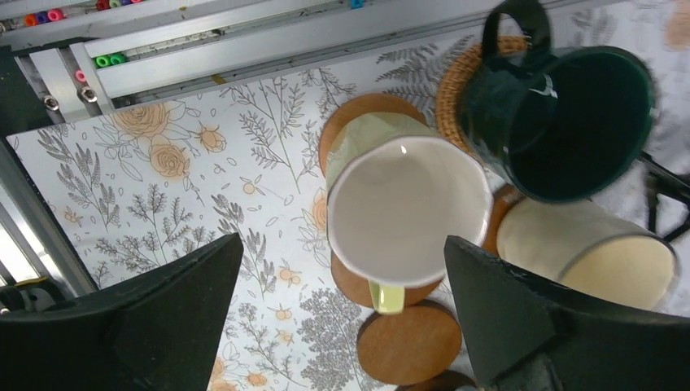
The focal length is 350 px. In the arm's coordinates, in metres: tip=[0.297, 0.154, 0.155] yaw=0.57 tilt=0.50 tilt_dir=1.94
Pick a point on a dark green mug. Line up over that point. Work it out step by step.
Dark green mug: pixel (556, 112)
Spot straight below the gripper: (336, 219)
Offset right in the picture ~ 0.174 m
Offset up in the picture ~ 0.036 m
Picture right, in the arm's axes = (cos(yaw), sin(yaw)) = (cos(0.57), sin(0.57)) = (0.842, 0.540)
Picture up, in the arm's axes = (-sin(yaw), cos(yaw)) = (-0.540, 0.842)
Move = offset right * picture right + offset up * picture up = 0.174 * (0.842, 0.540) + 0.036 * (-0.540, 0.842) = (0.127, 0.124) m
Target = tip + move = (0.297, 0.154) + (0.127, 0.124) = (0.424, 0.278) m
Distance to move = sqrt(0.127**2 + 0.124**2) = 0.177 m
Lined up before moving (within 0.02 m)? 0.177 >= 0.02, so no
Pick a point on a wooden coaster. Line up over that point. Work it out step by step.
Wooden coaster: pixel (408, 341)
Spot straight below the gripper: (336, 219)
Offset right in the picture ~ 0.081 m
Offset up in the picture ~ -0.193 m
Picture right, in the arm's axes = (cos(yaw), sin(yaw)) = (cos(0.57), sin(0.57)) = (0.842, 0.540)
Picture up, in the arm's axes = (-sin(yaw), cos(yaw)) = (-0.540, 0.842)
Move = offset right * picture right + offset up * picture up = 0.081 * (0.842, 0.540) + (-0.193) * (-0.540, 0.842) = (0.172, -0.119) m
Target = tip + move = (0.297, 0.154) + (0.172, -0.119) = (0.469, 0.035) m
Distance to move = sqrt(0.172**2 + (-0.119)**2) = 0.209 m
Lined up before moving (within 0.02 m)? 0.209 >= 0.02, so no
